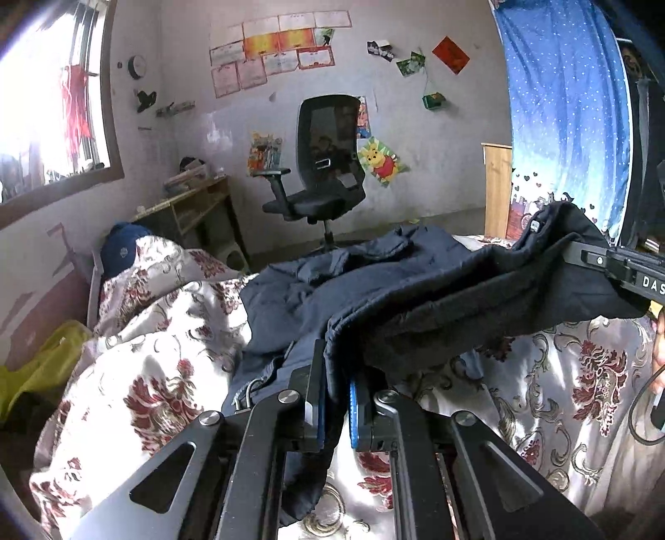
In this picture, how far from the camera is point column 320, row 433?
approx. 6.5 cm

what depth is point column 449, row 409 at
approx. 29.0 cm

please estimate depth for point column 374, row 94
approx. 163.5 cm

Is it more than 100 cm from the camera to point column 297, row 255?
yes

